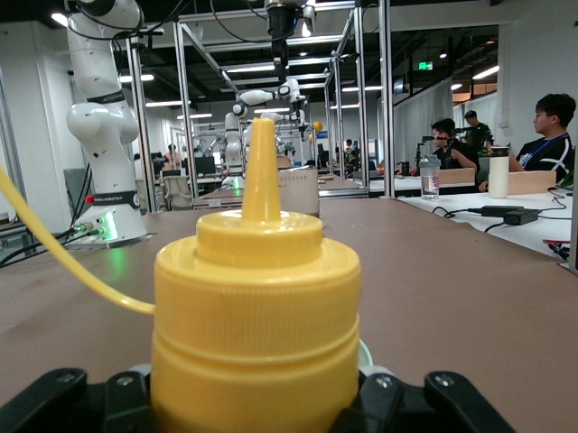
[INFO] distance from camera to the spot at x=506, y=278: 542 millimeters
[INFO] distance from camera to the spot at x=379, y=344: 375 millimeters
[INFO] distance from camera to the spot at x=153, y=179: 1712 millimeters
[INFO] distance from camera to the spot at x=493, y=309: 436 millimeters
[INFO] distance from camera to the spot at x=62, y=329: 459 millimeters
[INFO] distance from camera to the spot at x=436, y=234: 854 millimeters
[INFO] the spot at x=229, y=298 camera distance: 79 millimeters
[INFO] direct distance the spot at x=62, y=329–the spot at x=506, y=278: 647 millimeters
